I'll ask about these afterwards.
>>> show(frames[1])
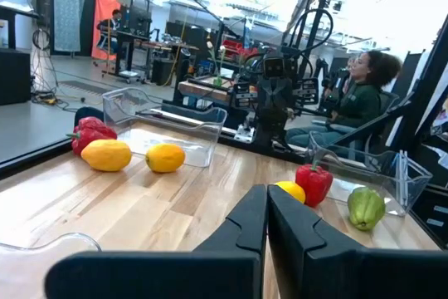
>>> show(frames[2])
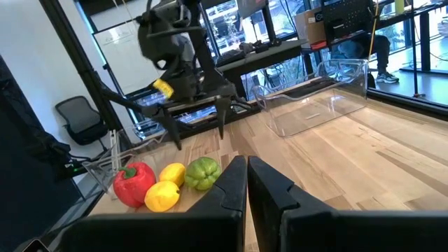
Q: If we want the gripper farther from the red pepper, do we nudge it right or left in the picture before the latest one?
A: Left.
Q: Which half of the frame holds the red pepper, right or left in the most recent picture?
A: Left.
